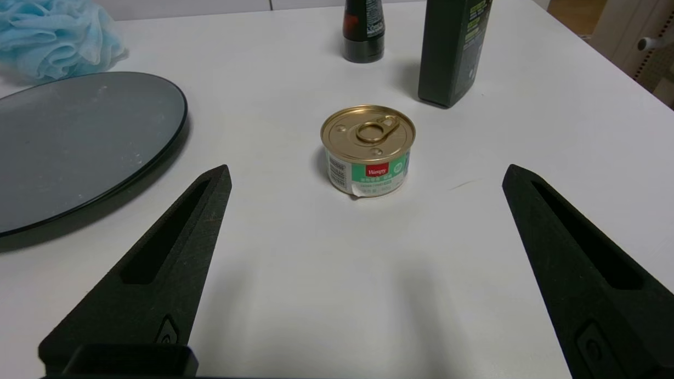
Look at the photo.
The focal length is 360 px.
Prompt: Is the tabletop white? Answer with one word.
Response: Yes

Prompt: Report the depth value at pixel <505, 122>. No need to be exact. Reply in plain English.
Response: The distance between the lens and pixel <505, 122> is 35 cm.

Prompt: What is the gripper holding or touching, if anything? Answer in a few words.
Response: Nothing; its fingers are open.

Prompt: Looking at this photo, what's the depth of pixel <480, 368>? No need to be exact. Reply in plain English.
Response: The picture puts pixel <480, 368> at a depth of 19 cm.

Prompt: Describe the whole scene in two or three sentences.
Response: A short can with a gold pull-tab lid stands on a white table, with two dark containers behind it. On the left are a round, dark grey, flat object and a light blue mesh puff. Two black gripper fingers reach in from the lower left and right.

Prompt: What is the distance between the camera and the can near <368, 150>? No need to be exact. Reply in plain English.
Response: As far as I can tell, the can near <368, 150> is 26 cm from the camera.

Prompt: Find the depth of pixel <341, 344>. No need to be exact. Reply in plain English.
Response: The picture puts pixel <341, 344> at a depth of 20 cm.

